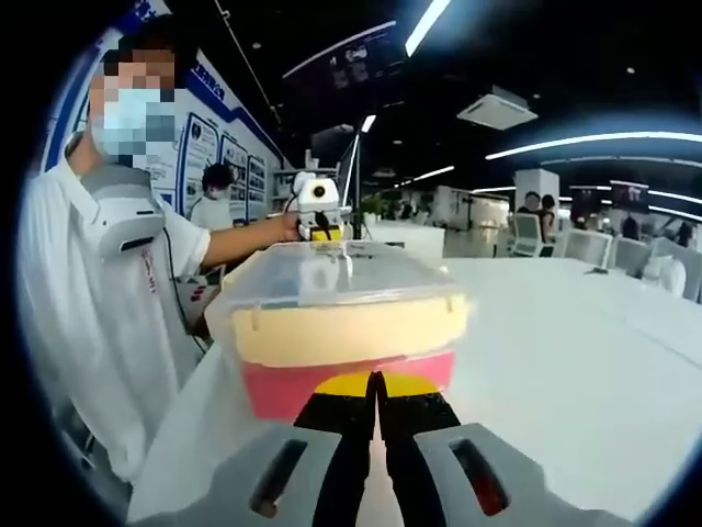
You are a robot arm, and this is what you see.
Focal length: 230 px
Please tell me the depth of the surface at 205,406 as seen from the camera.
0.125 m
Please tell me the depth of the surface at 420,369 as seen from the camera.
0.136 m
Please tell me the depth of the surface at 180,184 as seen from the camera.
1.322 m
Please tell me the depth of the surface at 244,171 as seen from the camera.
2.715 m
